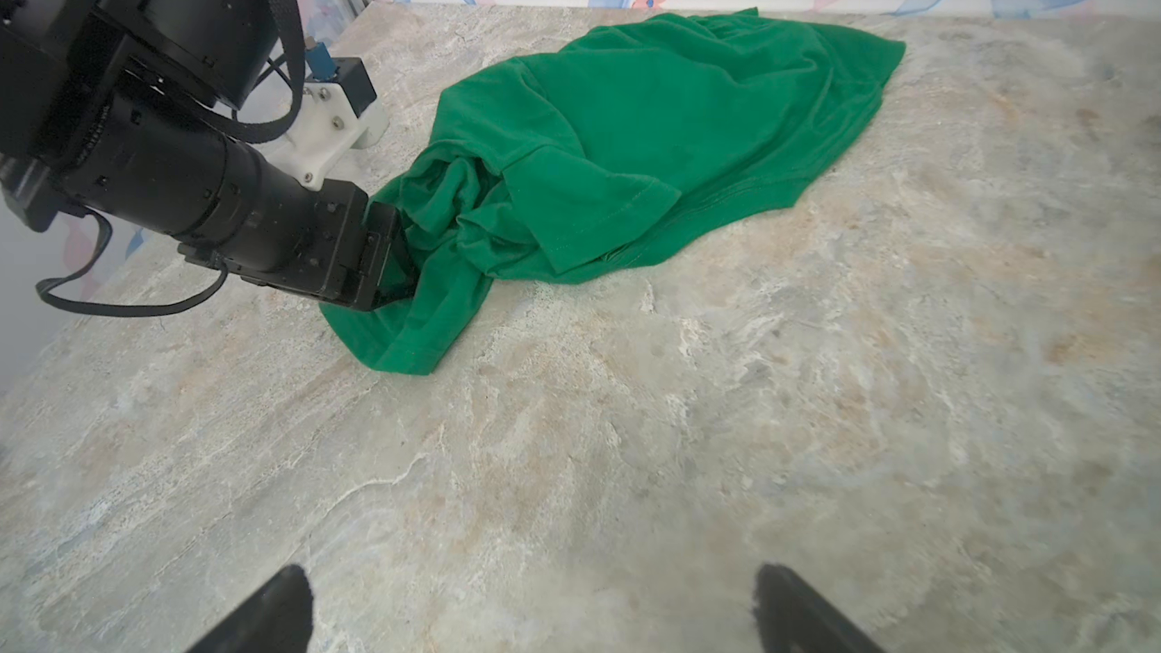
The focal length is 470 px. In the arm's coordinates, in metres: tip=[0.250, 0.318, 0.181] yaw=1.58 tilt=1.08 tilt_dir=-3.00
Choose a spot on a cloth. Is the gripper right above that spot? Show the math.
Cloth: pixel (661, 125)
Where the gripper would land: (613, 629)
Error right in the picture ≈ 0.072 m
Error up in the picture ≈ 0.319 m
Picture right, in the arm's axes = (cos(yaw), sin(yaw)) = (cos(1.58), sin(1.58)) = (-0.009, 1.000)
Picture up, in the arm's axes = (-sin(yaw), cos(yaw)) = (-1.000, -0.009)
Move = error right × picture right + error up × picture up = 0.072 × (-0.009, 1.000) + 0.319 × (-1.000, -0.009) = (-0.320, 0.069) m
Goal = tip + move = (0.250, 0.318) + (-0.320, 0.069) = (-0.070, 0.387) m
Distance to move = √((-0.320)² + 0.069²) = 0.327 m
Lined up (within 0.02 m)? 0.327 ≥ 0.02, so no
